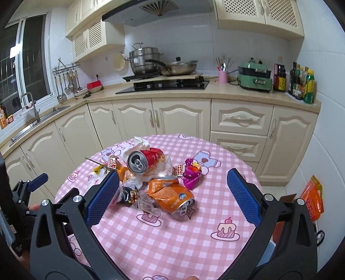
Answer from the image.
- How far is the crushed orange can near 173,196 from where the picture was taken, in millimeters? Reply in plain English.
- The z-distance from the camera to the crushed orange can near 173,196 is 216 mm.
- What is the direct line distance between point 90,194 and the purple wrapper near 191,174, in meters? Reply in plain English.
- The purple wrapper near 191,174 lies at a distance from point 90,194 of about 0.246 m.
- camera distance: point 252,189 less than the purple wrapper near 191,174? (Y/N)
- Y
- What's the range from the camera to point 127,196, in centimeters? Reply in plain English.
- The camera sees point 127,196 at a depth of 26.3 cm.
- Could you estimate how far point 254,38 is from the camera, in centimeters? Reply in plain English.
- The range from the camera to point 254,38 is 82.7 cm.
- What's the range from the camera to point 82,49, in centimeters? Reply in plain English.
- Point 82,49 sits 115.8 cm from the camera.
